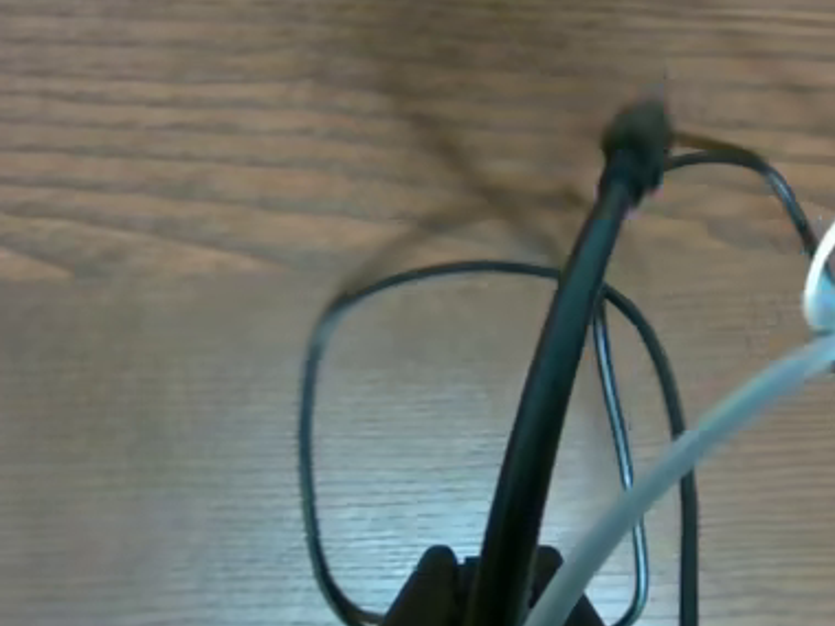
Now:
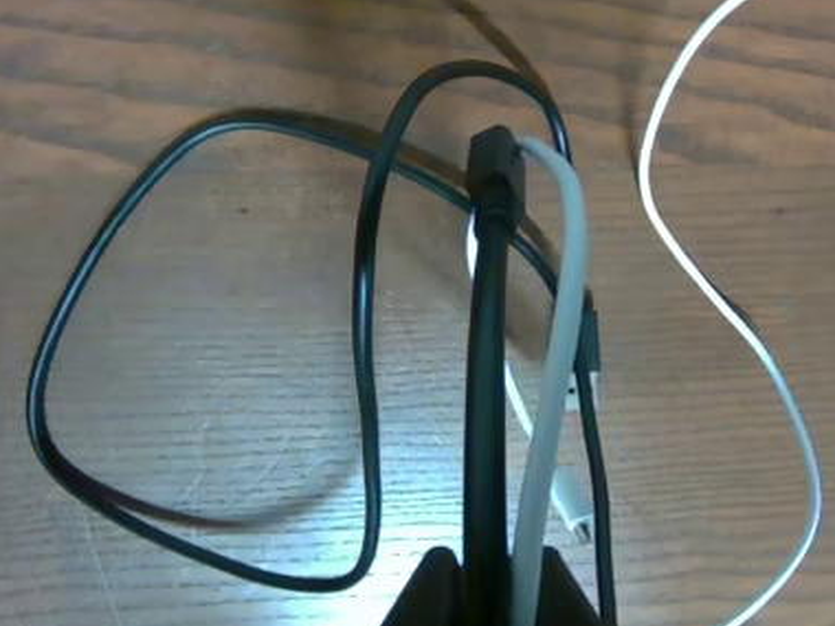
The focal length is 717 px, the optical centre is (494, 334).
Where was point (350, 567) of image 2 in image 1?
hidden
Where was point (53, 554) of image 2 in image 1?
[192, 591]
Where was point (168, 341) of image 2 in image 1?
[292, 406]
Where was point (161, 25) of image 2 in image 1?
[295, 154]
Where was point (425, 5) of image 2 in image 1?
[502, 127]
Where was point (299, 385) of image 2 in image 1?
[399, 444]
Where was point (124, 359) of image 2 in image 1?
[257, 421]
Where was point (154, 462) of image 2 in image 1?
[278, 511]
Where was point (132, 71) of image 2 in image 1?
[273, 190]
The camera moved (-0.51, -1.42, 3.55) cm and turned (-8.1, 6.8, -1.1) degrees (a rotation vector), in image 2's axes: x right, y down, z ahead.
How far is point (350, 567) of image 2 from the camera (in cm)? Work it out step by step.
In image 1: hidden, so can't triangulate
Estimated depth ~ 24.9 cm
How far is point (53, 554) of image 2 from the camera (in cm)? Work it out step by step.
In image 1: (192, 591)
Lens distortion: small
Corrected for the turn = (192, 591) rotated by (8.1, -6.8, 1.1) degrees = (97, 486)
Disparity in y = 486 - 554 = -68 px
Pixels from centre = 486 - 334 = 152 px
Depth = (focal length * move down - pixels from centre * move ahead) / disparity = (717 * (-1.42) - 152 * 3.55) / (-68) = (-1018.14 - 539.6) / (-68) = -1557.74 / (-68) = 22.9 cm
